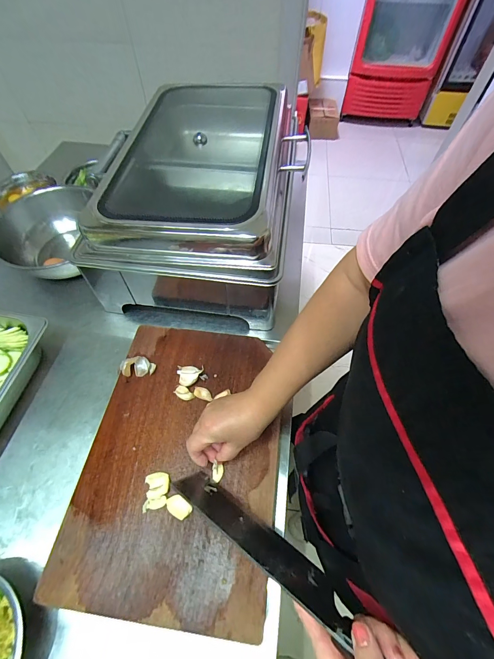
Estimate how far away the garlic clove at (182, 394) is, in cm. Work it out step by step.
Endpoints: (176, 387), (193, 398)
Physical size ≈ 3.3 cm
Size in the image = sqrt((193 - 176)^2 + (398 - 387)^2) = 20 px
Focal length ≈ 300 px
Distance from the camera = focal length * physical size / size in the image = 300 * 3.3 / 20 = 49.5 cm
